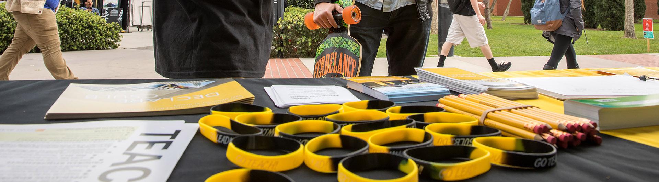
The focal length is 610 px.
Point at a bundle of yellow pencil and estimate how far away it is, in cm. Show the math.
Position in the image: (524, 119)
Opposite edges: (439, 99), (600, 139)
Apparent span = sqrt((600 - 439)^2 + (139 - 99)^2) = 166 px
True span ≈ 16.1 cm
Distance = focal length * true span / apparent span = 610 * 16.1 / 166 = 59.2 cm
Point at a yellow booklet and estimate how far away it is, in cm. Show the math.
Position in the image: (145, 98)
Opposite edges: (46, 112), (247, 92)
Apparent span = sqrt((247 - 46)^2 + (112 - 92)^2) = 202 px
True span ≈ 24.1 cm
Distance = focal length * true span / apparent span = 610 * 24.1 / 202 = 72.8 cm
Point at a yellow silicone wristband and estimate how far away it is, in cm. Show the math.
Position in the image: (265, 160)
Opposite edges: (227, 150), (304, 155)
Apparent span = sqrt((304 - 227)^2 + (155 - 150)^2) = 77 px
True span ≈ 6.4 cm
Distance = focal length * true span / apparent span = 610 * 6.4 / 77 = 50.7 cm
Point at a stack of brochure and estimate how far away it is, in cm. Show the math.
Position in the image: (476, 83)
Opposite edges: (416, 71), (536, 95)
Apparent span = sqrt((536 - 416)^2 + (95 - 71)^2) = 122 px
True span ≈ 17.2 cm
Distance = focal length * true span / apparent span = 610 * 17.2 / 122 = 86.0 cm
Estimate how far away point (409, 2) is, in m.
1.278
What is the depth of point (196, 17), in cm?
93.9
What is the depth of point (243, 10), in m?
0.963
